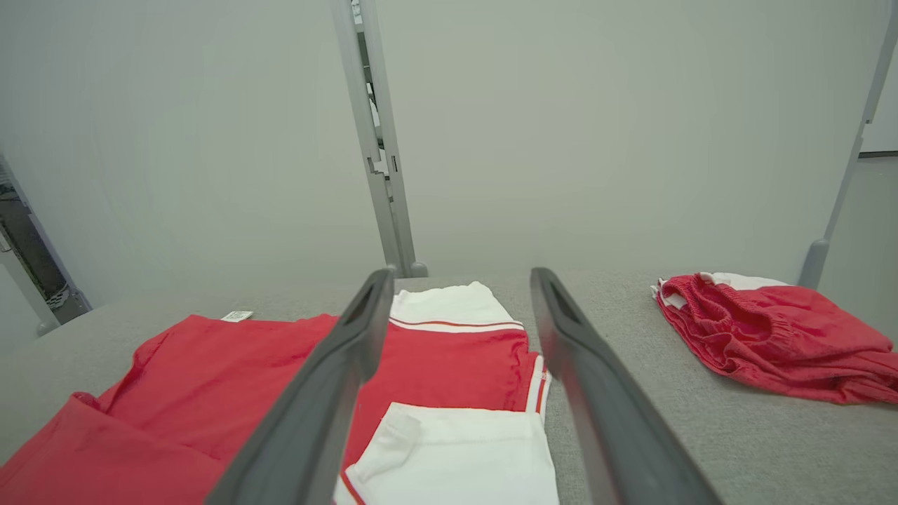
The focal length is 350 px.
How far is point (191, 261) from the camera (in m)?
0.921
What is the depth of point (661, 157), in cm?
71.2
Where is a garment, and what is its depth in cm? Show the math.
Location: (447, 454)
Edges: (363, 454), (549, 454)
Size in pixels = 549 - 363 = 186 px
Actual size ≈ 12.6 cm
Depth = focal length * actual size / size in pixels = 350 * 12.6 / 186 = 23.7 cm
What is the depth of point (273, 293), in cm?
51.4
